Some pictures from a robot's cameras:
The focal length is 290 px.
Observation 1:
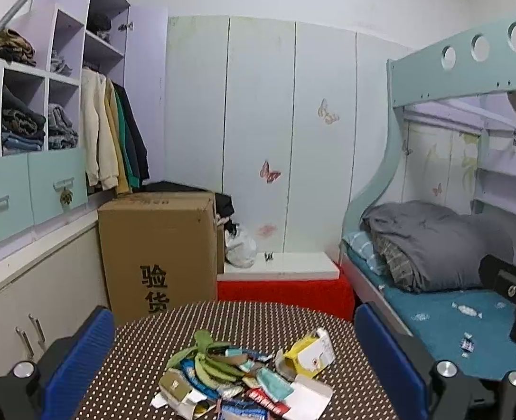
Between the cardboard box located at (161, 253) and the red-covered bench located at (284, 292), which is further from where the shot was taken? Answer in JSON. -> {"value": "red-covered bench"}
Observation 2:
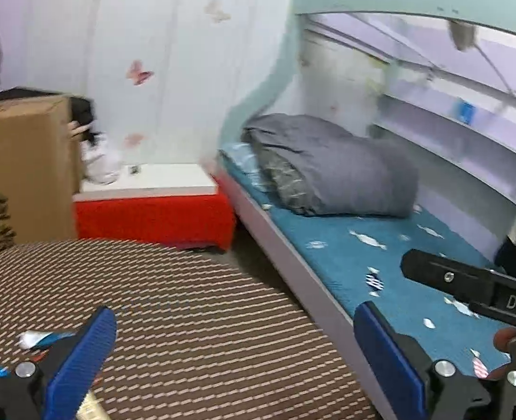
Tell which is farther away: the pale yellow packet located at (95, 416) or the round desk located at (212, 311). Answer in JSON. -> {"value": "round desk"}
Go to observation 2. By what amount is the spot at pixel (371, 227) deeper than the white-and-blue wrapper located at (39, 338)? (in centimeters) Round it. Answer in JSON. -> {"value_cm": 109}
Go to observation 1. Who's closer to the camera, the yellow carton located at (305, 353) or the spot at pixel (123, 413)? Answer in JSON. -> {"value": "spot at pixel (123, 413)"}
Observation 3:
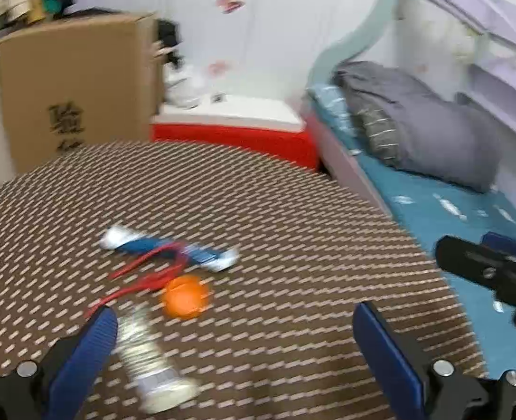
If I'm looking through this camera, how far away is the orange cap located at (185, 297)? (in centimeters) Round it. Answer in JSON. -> {"value_cm": 20}
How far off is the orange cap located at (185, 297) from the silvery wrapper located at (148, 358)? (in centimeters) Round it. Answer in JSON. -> {"value_cm": 5}
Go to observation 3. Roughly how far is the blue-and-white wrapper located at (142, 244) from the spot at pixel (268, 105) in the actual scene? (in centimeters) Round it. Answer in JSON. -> {"value_cm": 134}
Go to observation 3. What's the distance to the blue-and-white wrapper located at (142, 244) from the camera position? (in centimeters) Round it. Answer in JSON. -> {"value_cm": 22}
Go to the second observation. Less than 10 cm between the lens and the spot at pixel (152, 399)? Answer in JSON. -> {"value": false}
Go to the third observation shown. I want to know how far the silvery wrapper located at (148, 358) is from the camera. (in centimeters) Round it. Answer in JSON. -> {"value_cm": 16}
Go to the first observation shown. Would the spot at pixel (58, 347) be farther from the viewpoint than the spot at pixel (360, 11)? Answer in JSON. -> {"value": false}
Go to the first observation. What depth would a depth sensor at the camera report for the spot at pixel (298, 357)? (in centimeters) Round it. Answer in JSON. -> {"value_cm": 41}
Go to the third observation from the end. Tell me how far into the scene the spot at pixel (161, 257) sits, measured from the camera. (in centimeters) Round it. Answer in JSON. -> {"value_cm": 105}
